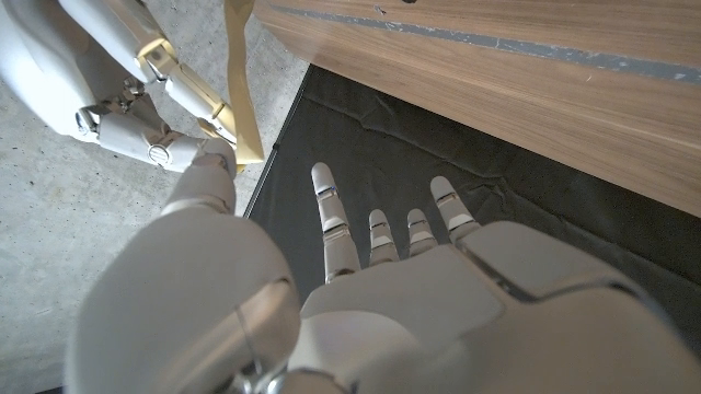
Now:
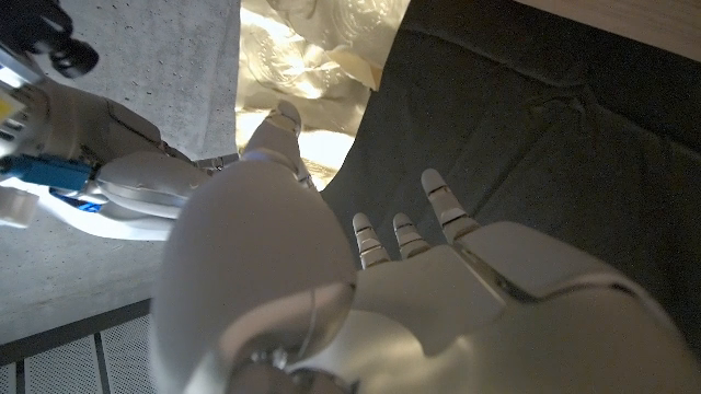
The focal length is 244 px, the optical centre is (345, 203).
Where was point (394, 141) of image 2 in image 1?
[360, 214]
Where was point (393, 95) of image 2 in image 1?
[360, 176]
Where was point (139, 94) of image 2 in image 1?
hidden
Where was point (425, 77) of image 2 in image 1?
[386, 163]
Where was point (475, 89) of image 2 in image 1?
[424, 175]
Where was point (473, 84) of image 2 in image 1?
[422, 171]
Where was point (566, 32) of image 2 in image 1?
[484, 140]
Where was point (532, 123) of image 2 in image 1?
[468, 203]
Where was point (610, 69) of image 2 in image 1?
[516, 167]
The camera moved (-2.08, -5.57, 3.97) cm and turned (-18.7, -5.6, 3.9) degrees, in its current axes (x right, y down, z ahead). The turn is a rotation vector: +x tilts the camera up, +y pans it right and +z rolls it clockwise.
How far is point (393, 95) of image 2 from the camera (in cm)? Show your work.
Same point in image 1: (360, 176)
Lens distortion: small, but non-square pixels can throw off triangulation
Estimated depth ~ 61.4 cm
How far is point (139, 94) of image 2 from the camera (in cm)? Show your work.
Same point in image 1: hidden, so can't triangulate
Estimated depth ~ 73.4 cm
